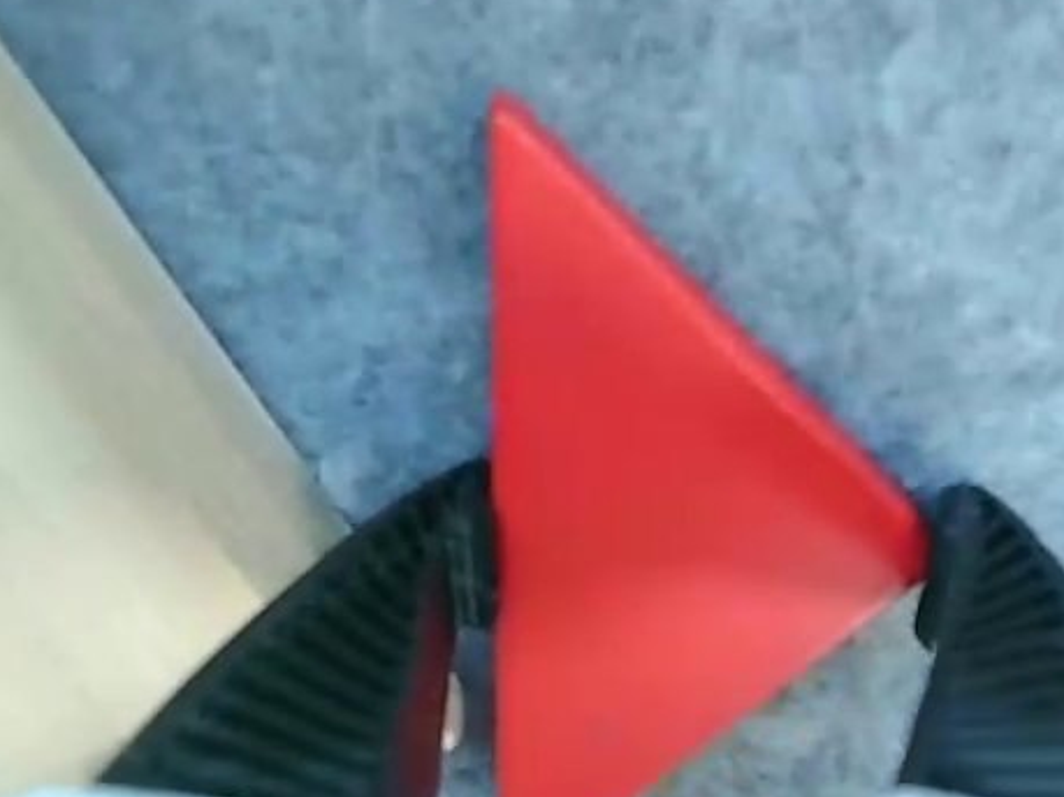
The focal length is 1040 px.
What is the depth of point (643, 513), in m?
0.11
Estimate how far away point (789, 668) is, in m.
0.12
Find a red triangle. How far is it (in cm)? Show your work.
Pixel: (701, 534)
Opposite edges: (494, 477), (879, 471)
Apparent size = √((879 - 494)² + (477 - 471)²) = 385 px
True size ≈ 4.0 cm
Depth = focal length × true size / apparent size = 1040 × 4.0 / 385 = 10.8 cm
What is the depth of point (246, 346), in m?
0.11
